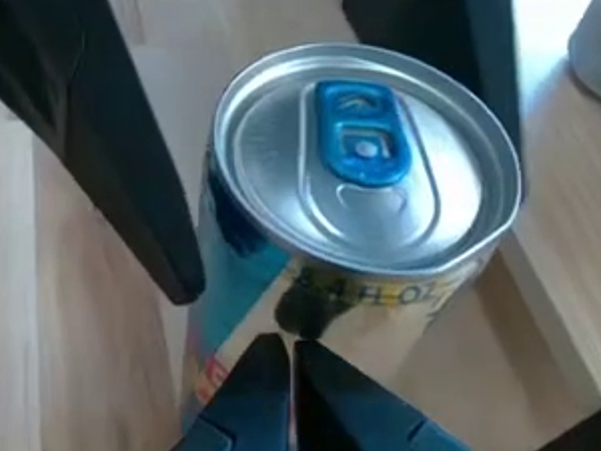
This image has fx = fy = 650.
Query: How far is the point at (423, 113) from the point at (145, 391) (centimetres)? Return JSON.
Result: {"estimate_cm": 14.2}
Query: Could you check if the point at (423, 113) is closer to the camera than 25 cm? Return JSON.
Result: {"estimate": true}
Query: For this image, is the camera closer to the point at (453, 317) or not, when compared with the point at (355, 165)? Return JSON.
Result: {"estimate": false}
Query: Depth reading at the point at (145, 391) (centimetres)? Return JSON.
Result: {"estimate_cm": 21.4}
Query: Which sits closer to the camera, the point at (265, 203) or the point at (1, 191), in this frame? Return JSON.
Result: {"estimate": "point at (265, 203)"}
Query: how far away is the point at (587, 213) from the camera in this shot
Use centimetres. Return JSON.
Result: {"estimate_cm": 23.7}
